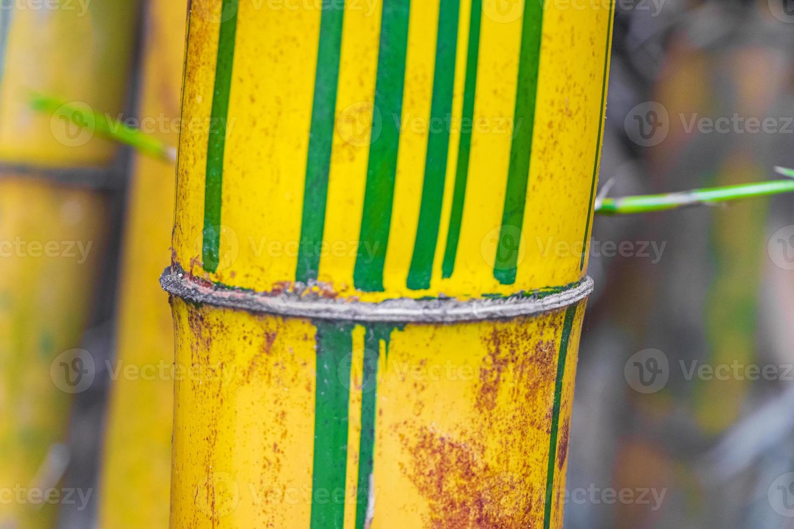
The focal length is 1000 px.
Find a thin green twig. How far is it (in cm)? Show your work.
Location: (103, 126)
Edge pixels: (30, 96), (175, 155)
Apparent size = sqrt((175 - 30)^2 + (155 - 96)^2) = 157 px
True size ≈ 4.1 cm
Depth = focal length * true size / apparent size = 1000 * 4.1 / 157 = 26.1 cm
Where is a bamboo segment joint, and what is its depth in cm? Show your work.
Location: (369, 309)
Edge pixels: (163, 286), (582, 299)
Apparent size = sqrt((582 - 163)^2 + (299 - 286)^2) = 419 px
True size ≈ 8.0 cm
Depth = focal length * true size / apparent size = 1000 * 8.0 / 419 = 19.1 cm
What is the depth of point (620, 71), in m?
0.31
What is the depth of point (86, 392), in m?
0.31
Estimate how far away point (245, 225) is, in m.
0.20
